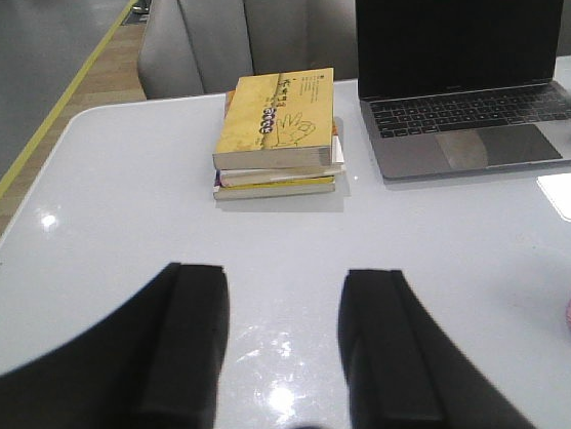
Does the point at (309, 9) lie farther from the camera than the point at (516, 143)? yes
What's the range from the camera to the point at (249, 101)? 702 mm
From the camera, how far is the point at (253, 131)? 636 mm
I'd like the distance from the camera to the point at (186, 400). 76 mm
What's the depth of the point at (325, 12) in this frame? 1022 mm
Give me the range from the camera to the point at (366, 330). 92 mm
